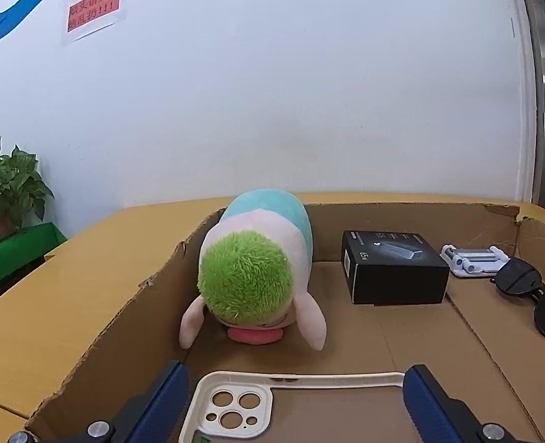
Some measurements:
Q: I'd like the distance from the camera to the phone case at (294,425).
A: approx. 6.3 inches
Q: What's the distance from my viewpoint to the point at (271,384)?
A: approx. 7.7 inches
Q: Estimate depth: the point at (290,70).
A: approx. 30.7 inches
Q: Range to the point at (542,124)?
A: approx. 27.3 inches
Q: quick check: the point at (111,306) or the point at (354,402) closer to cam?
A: the point at (354,402)
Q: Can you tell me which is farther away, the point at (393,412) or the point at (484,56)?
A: the point at (484,56)
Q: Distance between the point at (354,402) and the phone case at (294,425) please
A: approx. 1.7 inches
